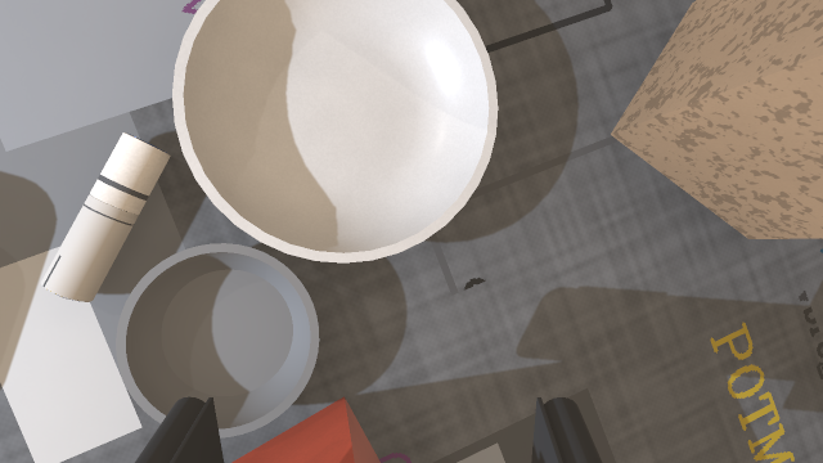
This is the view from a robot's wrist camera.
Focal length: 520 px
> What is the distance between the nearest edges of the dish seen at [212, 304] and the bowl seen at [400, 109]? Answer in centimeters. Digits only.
0.4
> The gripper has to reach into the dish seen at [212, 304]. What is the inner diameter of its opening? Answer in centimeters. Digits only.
5.1
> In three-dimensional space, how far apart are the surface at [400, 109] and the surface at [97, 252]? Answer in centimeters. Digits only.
10.2
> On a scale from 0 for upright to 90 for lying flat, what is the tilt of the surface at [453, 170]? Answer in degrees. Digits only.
41
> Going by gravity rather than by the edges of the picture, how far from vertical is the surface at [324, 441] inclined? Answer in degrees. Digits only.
0
